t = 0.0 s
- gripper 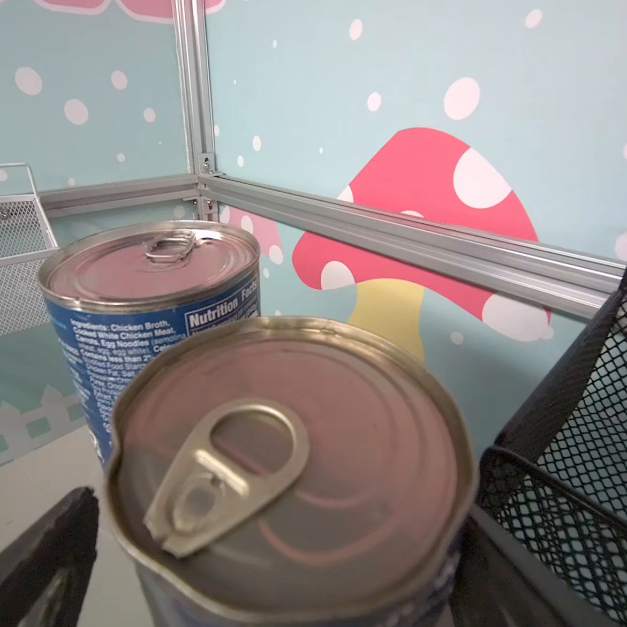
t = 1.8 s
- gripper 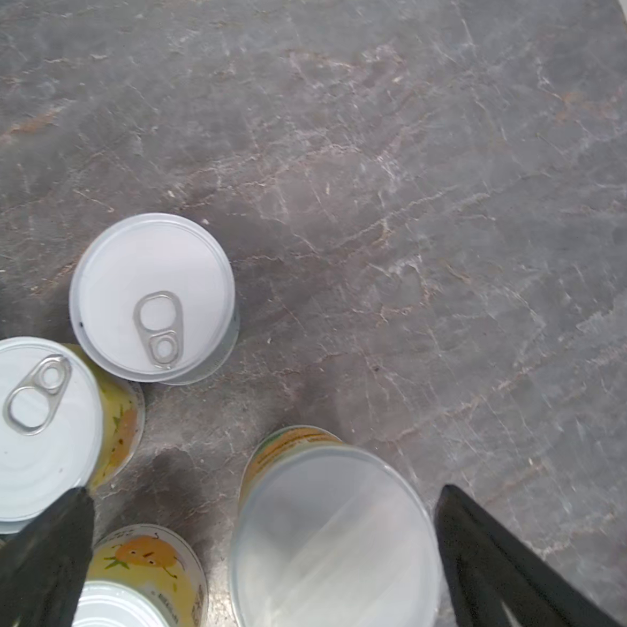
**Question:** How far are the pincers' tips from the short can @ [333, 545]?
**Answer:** It measures 43 millimetres.

